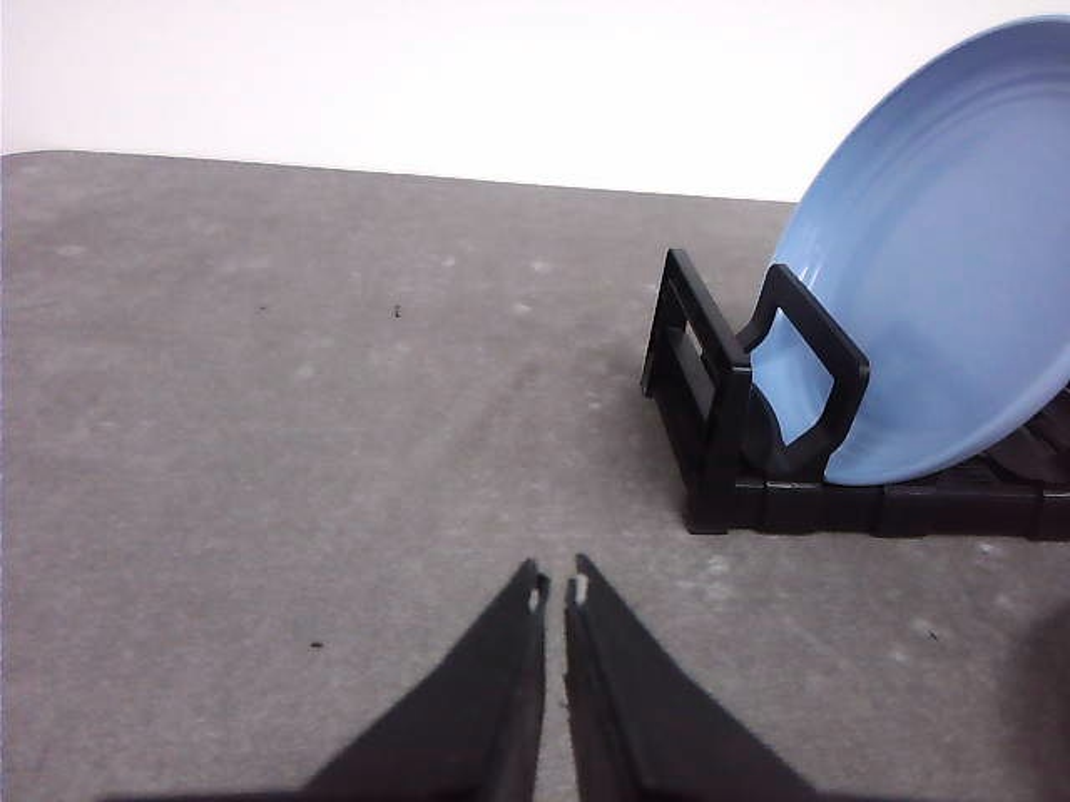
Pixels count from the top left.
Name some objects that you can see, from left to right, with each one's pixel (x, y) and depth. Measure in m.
black dish rack: [736, 470]; 0.303 m
blue plate: [937, 234]; 0.344 m

